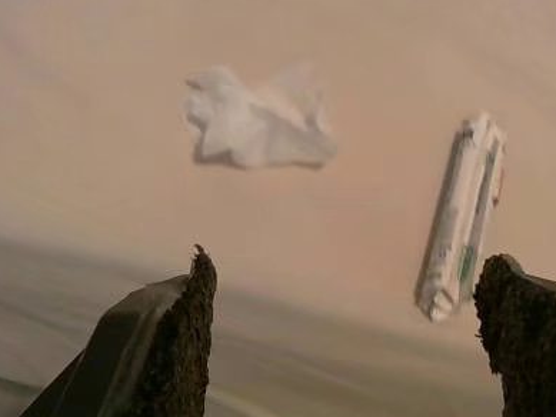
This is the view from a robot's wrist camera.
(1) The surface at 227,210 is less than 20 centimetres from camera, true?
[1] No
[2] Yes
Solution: [1]
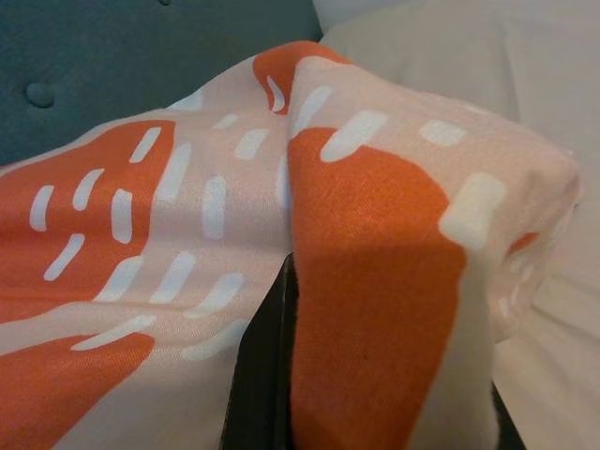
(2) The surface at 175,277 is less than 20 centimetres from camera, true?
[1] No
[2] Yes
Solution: [2]
